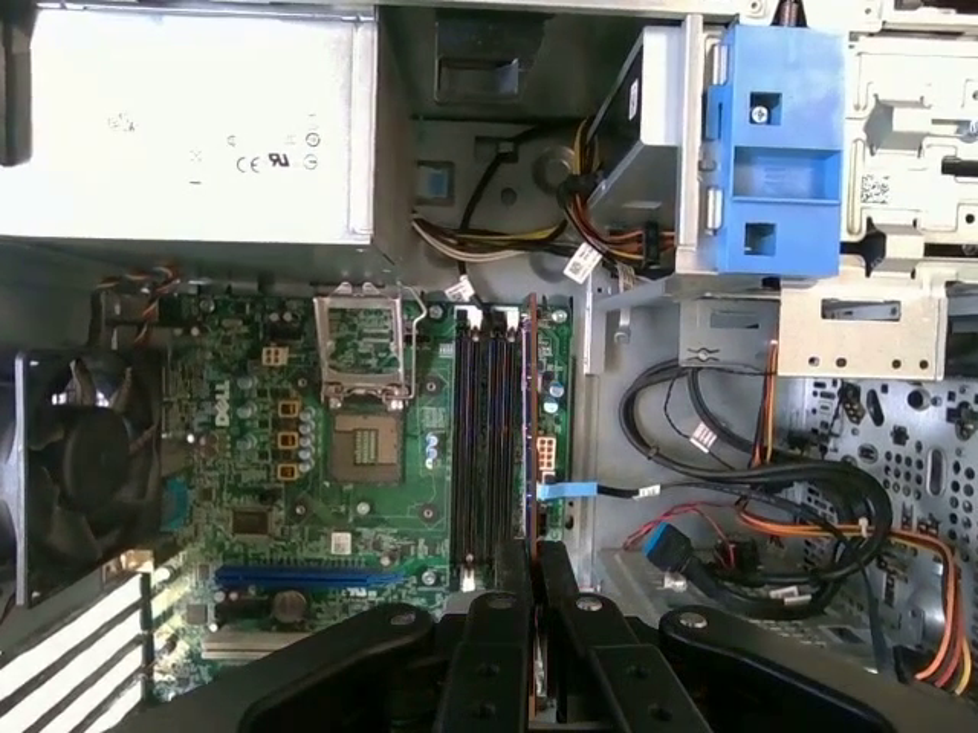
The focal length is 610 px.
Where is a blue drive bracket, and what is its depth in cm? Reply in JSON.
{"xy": [770, 144], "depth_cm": 20.0}
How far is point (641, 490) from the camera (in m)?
0.358
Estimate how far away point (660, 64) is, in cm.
20.8
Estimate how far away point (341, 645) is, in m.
0.096
